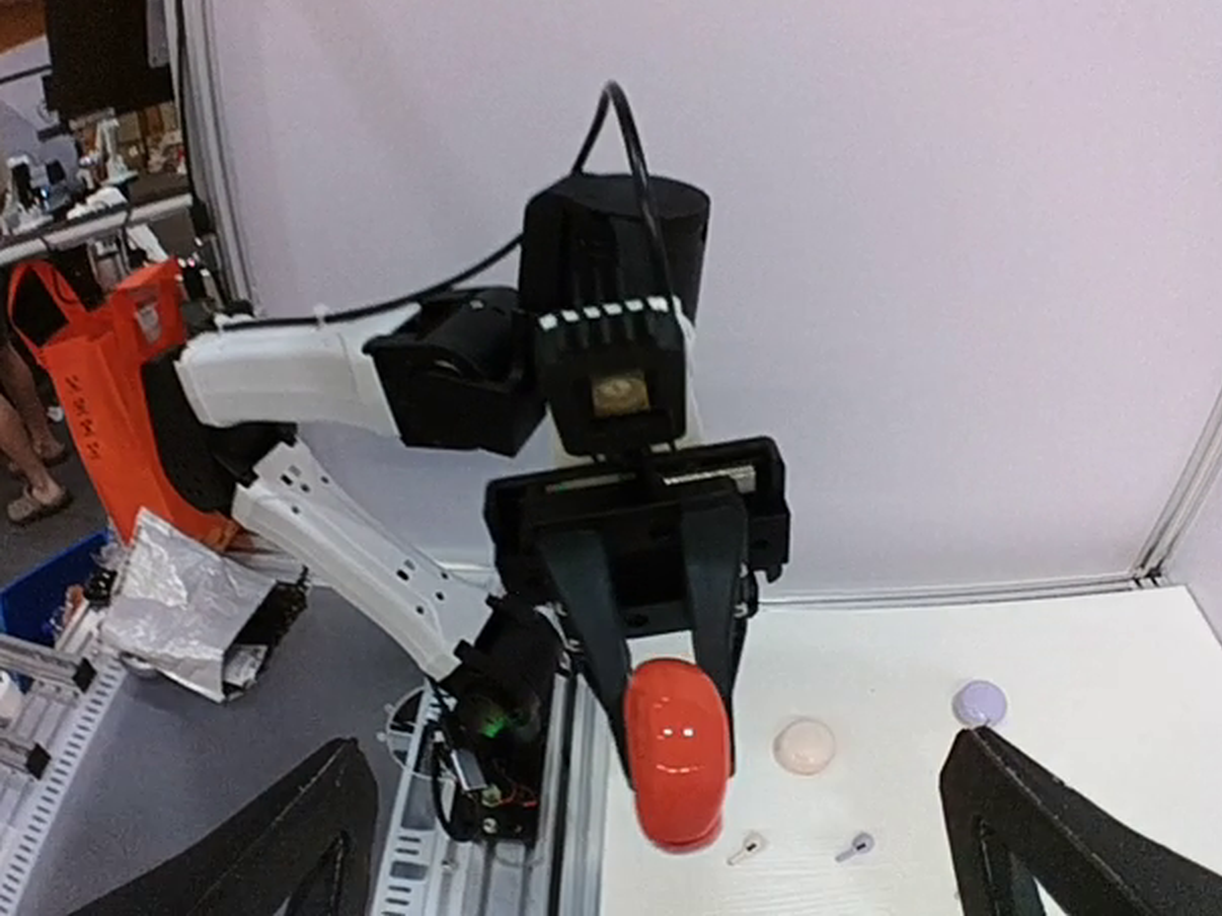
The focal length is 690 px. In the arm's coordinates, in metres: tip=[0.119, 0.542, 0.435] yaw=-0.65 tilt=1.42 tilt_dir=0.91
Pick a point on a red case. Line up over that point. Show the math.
Red case: pixel (673, 752)
Going straight down, the gripper lands: below the picture
Offset right in the picture ≈ 0.005 m
Offset up in the picture ≈ 0.030 m
Picture right, in the arm's axes = (cos(yaw), sin(yaw)) = (cos(-0.65), sin(-0.65)) = (0.796, -0.605)
Picture up, in the arm's axes = (-sin(yaw), cos(yaw)) = (0.605, 0.796)
Move = offset right × picture right + offset up × picture up = 0.005 × (0.796, -0.605) + 0.030 × (0.605, 0.796) = (0.022, 0.021) m
Goal = tip + move = (0.119, 0.542) + (0.022, 0.021) = (0.141, 0.563) m
Length of the move = √(0.022² + 0.021²) = 0.030 m
Already lined up (within 0.02 m)? 0.030 ≥ 0.02, so no
